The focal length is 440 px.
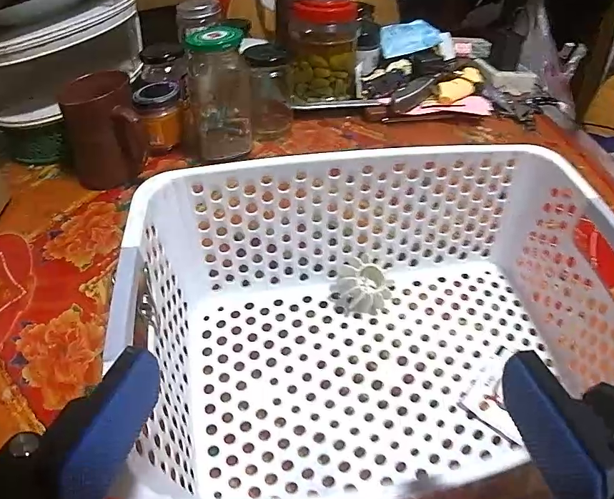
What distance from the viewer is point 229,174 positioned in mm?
281

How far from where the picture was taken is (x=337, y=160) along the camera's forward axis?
28.8 cm

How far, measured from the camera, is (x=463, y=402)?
0.910 feet

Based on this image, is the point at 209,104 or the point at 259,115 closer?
the point at 209,104

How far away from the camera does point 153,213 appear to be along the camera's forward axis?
26.2 cm

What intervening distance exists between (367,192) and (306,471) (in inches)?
7.67

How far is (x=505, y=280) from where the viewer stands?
0.361 metres

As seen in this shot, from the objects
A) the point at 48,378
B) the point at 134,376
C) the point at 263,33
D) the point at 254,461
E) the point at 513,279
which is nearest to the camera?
the point at 134,376

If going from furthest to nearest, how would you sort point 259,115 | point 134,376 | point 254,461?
point 259,115, point 254,461, point 134,376

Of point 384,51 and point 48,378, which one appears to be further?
point 384,51

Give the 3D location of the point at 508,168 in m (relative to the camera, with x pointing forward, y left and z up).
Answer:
(0.312, -0.156, 0.062)

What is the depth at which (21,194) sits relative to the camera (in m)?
0.461

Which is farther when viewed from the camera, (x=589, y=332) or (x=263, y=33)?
(x=263, y=33)

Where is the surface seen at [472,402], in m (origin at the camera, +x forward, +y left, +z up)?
(0.277, -0.113, -0.108)

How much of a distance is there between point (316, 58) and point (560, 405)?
54.3cm

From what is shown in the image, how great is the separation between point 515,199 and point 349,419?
0.215m

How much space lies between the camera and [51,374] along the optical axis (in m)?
0.302

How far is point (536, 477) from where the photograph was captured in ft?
0.808

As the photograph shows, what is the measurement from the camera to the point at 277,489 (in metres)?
0.242

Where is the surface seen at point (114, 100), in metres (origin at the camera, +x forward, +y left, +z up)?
(0.408, 0.202, 0.152)

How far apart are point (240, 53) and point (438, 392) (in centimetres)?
37.9

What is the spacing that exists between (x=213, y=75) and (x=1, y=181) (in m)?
0.284

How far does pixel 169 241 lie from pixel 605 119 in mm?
770
